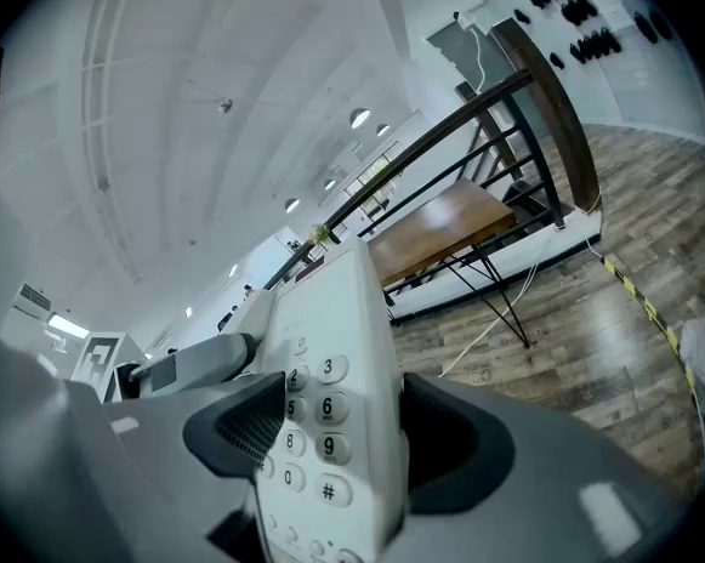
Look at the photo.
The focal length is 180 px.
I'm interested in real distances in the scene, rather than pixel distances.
distance the spot at pixel (272, 388) to the spot at pixel (353, 316):
2.1 inches
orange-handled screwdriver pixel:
Not found
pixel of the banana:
No banana in view
table position in the image:
(444, 229)
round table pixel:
Not in view
